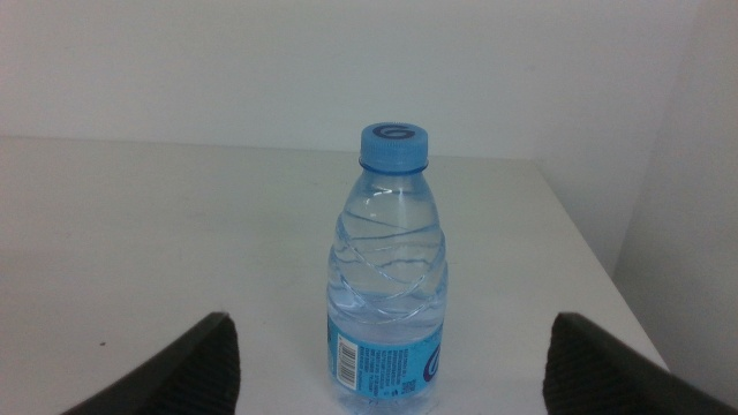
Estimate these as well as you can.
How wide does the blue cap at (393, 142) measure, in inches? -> 1.2
